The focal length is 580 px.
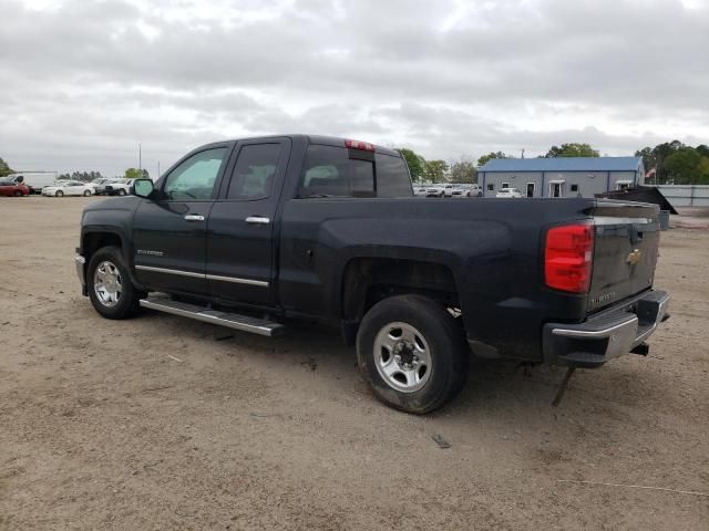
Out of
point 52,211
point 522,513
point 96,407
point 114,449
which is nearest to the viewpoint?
point 522,513

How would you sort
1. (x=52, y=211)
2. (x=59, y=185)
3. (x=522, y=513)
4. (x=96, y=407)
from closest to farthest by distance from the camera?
(x=522, y=513), (x=96, y=407), (x=52, y=211), (x=59, y=185)

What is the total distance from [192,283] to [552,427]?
3.42 metres

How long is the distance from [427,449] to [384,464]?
33 centimetres

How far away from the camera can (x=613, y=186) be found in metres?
67.0

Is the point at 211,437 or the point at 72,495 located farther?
the point at 211,437

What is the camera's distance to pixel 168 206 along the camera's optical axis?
18.9 feet

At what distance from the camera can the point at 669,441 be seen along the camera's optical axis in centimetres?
372

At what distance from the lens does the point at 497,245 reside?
11.6 feet

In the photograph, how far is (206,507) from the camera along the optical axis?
291 cm

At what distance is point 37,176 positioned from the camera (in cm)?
5297

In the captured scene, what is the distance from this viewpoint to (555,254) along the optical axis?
3324 mm

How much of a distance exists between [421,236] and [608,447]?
5.84ft

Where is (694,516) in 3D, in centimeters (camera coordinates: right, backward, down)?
(169, -290, 125)

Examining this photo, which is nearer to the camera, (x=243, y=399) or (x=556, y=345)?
(x=556, y=345)

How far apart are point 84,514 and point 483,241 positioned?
103 inches

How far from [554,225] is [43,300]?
269 inches

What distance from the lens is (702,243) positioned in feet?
58.3

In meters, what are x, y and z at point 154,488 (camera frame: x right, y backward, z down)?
(-1.05, -3.07, 1.18)

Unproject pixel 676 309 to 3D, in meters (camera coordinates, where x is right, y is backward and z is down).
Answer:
(4.10, -7.41, 0.56)

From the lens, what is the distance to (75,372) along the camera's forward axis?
15.9 ft

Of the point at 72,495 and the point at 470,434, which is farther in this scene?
the point at 470,434

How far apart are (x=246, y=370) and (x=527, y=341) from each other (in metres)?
2.51
